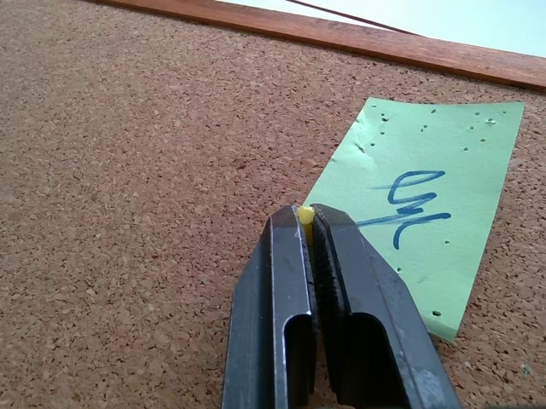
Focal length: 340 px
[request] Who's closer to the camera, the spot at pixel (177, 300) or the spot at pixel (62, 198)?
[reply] The spot at pixel (177, 300).
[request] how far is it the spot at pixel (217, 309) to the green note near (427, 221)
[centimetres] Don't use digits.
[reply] Seven centimetres.
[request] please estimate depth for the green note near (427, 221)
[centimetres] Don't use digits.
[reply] Ten centimetres.
